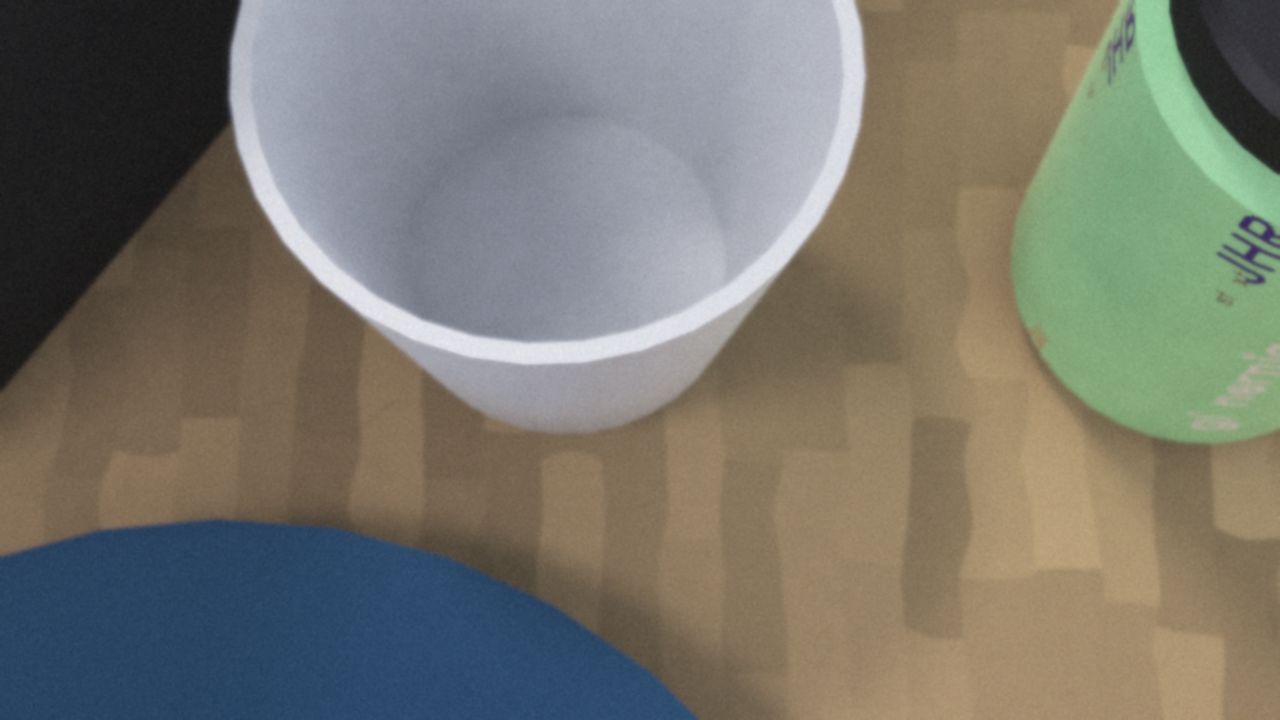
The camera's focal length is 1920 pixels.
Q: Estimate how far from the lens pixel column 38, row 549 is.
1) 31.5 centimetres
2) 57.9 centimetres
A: 1) 31.5 centimetres
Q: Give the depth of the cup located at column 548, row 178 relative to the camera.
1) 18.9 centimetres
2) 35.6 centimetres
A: 2) 35.6 centimetres
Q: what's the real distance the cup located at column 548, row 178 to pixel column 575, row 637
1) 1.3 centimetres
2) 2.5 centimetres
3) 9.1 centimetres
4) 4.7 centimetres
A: 3) 9.1 centimetres
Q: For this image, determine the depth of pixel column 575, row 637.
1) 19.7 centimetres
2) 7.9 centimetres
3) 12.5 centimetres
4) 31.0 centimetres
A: 4) 31.0 centimetres
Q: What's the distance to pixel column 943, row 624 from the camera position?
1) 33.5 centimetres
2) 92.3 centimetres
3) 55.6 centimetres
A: 1) 33.5 centimetres
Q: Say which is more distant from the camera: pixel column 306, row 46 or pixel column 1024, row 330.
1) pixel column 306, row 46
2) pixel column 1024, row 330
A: 2) pixel column 1024, row 330
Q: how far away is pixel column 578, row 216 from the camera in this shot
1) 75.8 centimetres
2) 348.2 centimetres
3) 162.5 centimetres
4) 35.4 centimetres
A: 4) 35.4 centimetres
